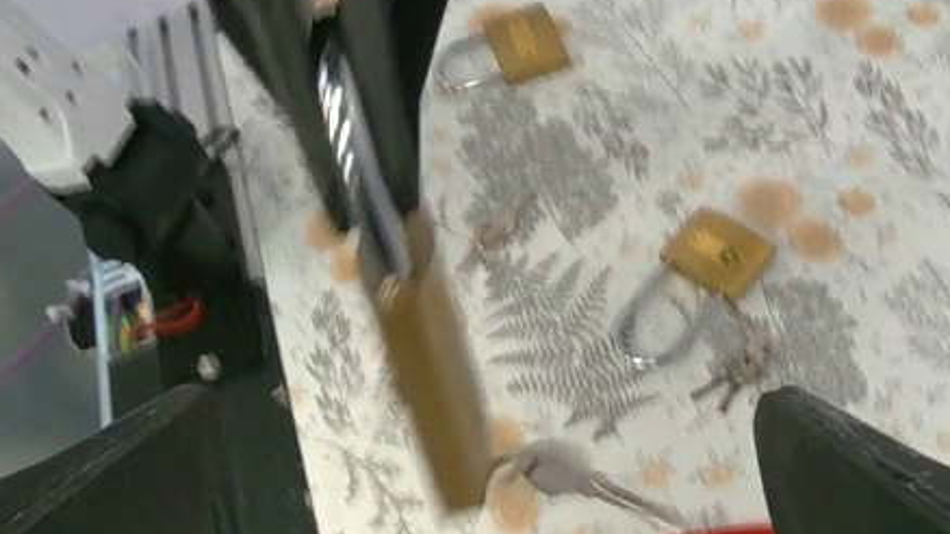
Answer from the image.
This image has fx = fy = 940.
**Question:** Estimate the straight-line distance from the gripper tips to the key at (551, 465).
**Answer:** Around 0.40 meters

